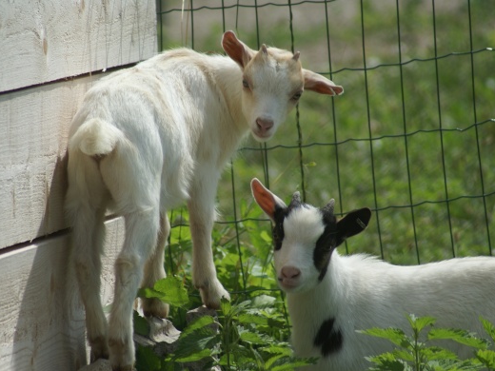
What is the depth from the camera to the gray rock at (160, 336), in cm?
878.1
